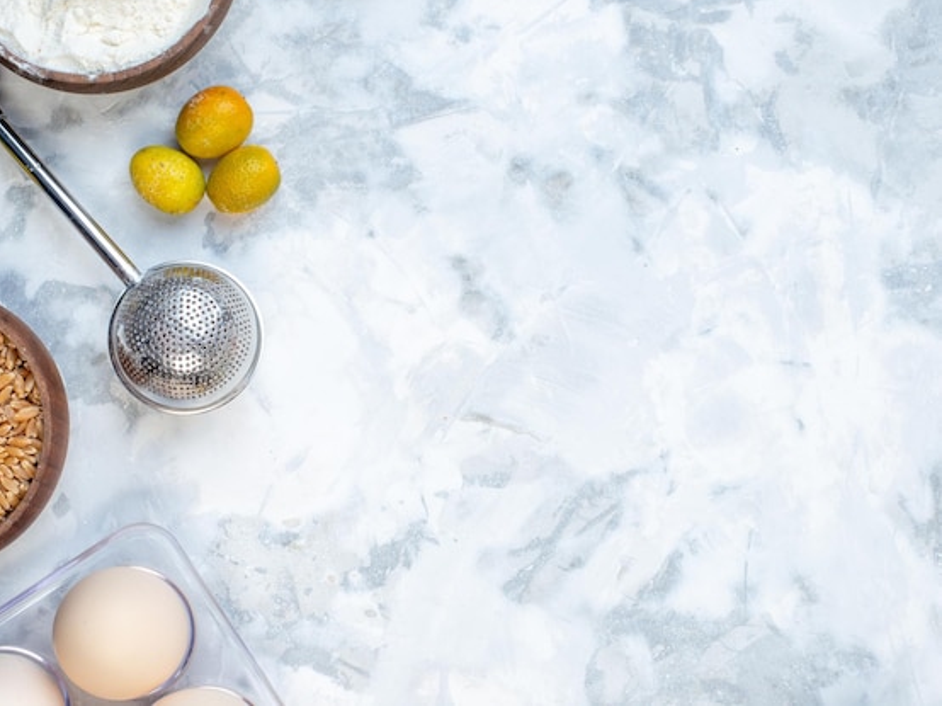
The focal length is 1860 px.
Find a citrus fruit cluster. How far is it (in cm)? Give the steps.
Pixel: (211, 150)
Endpoints: (135, 187), (262, 147)
Span in the image = sqrt((262 - 135)^2 + (187 - 147)^2) = 133 px
Physical span ≈ 4.7 cm
Distance = focal length * physical span / span in the image = 1860 * 4.7 / 133 = 65.7 cm
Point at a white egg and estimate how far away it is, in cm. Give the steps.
Pixel: (123, 633)
Endpoints: (55, 652), (191, 613)
Span in the image = sqrt((191 - 55)^2 + (652 - 613)^2) = 141 px
Physical span ≈ 4.7 cm
Distance = focal length * physical span / span in the image = 1860 * 4.7 / 141 = 62.0 cm
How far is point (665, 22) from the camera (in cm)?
66.9
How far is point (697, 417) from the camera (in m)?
0.67
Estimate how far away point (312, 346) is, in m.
0.67
